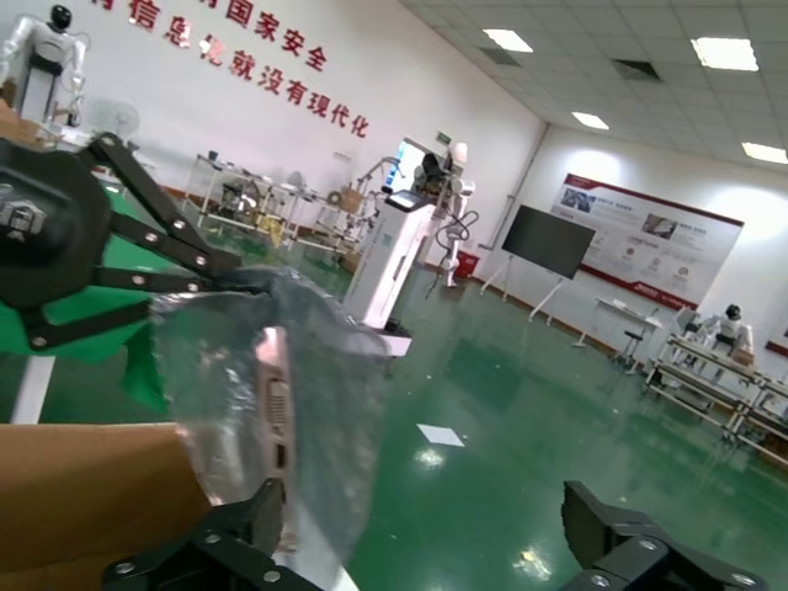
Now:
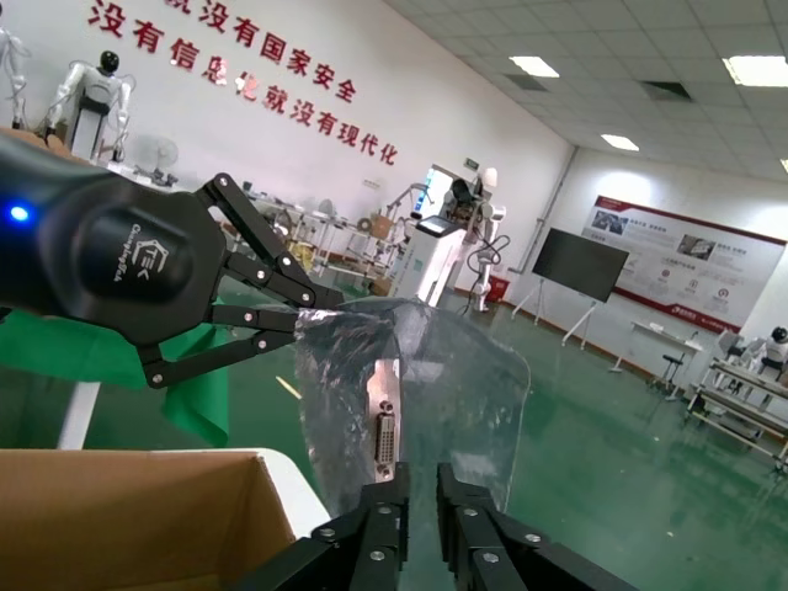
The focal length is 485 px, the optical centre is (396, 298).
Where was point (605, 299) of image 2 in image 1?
[571, 276]
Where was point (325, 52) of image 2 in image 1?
[294, 17]
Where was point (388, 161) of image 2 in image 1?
[359, 134]
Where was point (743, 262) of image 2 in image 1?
[703, 242]
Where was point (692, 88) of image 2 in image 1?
[661, 68]
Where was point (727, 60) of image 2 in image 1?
[695, 42]
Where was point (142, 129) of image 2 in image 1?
[102, 93]
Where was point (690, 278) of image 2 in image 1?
[652, 257]
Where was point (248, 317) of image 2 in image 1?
moved
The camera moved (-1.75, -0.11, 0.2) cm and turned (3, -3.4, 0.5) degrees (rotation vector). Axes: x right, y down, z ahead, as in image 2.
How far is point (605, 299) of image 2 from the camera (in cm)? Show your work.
Match in image 1: (571, 276)
Lens distortion: small
Without the rotation = (571, 276) rotated by (-3, 3.4, -0.5) degrees = (604, 300)
Parallax in x = 604 - 605 = -1 px, too small to triangulate
Depth ≈ 653.7 cm
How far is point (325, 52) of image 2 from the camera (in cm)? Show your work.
Match in image 1: (294, 17)
Lens distortion: small
Without the rotation = (294, 17) rotated by (-3, 3.4, -0.5) degrees = (324, 53)
Parallax in x = 324 - 325 = -1 px, too small to triangulate
Depth ≈ 536.7 cm
